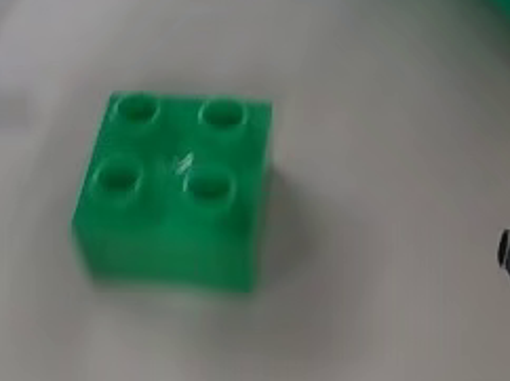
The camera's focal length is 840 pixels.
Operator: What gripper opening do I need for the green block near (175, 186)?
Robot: Approximately 3 cm.
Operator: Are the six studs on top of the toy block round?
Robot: The studs are round, but there are four of them, not six.
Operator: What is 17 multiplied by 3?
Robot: 51
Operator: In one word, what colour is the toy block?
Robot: Green
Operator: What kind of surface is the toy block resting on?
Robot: A plain, pale grey-white surface
